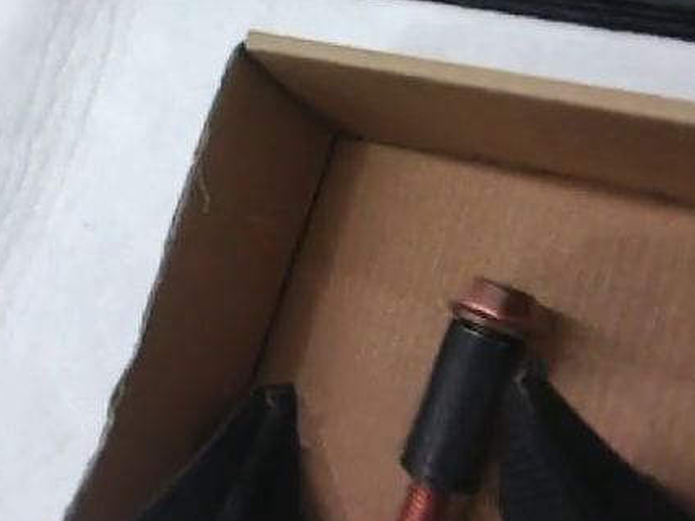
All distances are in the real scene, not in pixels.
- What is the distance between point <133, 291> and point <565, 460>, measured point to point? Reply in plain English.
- approx 18.8 centimeters
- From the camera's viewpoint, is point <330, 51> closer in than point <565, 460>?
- No.
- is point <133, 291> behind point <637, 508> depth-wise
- Yes.
